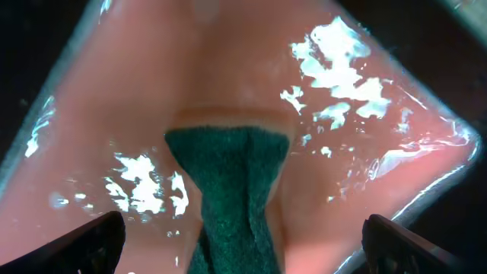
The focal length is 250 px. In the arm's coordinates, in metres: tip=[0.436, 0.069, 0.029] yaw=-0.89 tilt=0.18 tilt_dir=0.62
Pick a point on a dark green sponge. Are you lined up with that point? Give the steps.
Dark green sponge: at (230, 157)
Where the gripper would land: (241, 204)
Offset right in the image ≈ -0.006 m
Offset up in the image ≈ 0.021 m
Image right, in the arm's axes = (cos(yaw), sin(yaw)) = (cos(-0.89), sin(-0.89)) = (0.629, -0.777)
Image up, in the arm's axes = (-sin(yaw), cos(yaw)) = (0.777, 0.629)
Move = offset right × image right + offset up × image up = -0.006 × (0.629, -0.777) + 0.021 × (0.777, 0.629) = (0.013, 0.018) m
New position = tip + move = (0.436, 0.069) + (0.013, 0.018) = (0.449, 0.087) m
Length of the move = √(0.013² + 0.018²) = 0.022 m
Lined up (within 0.02 m)? 0.022 ≥ 0.02, so no
